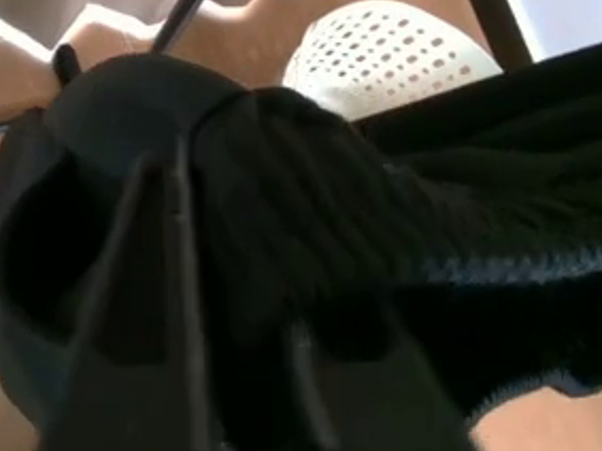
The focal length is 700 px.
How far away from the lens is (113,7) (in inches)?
49.08

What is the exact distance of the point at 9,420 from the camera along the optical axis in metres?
1.086

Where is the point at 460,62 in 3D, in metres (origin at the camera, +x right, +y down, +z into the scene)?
(0.268, -0.285, 1.269)

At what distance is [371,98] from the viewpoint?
4.703 feet

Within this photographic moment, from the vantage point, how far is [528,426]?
4.952 feet

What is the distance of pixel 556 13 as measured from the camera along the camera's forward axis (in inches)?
61.46

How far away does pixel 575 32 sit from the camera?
1.547m

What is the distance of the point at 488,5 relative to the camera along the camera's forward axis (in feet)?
5.529

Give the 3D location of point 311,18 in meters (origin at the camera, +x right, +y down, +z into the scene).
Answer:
(0.017, -0.446, 1.500)

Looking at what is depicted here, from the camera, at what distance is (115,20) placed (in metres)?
1.273

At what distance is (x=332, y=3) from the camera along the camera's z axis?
153.5 cm
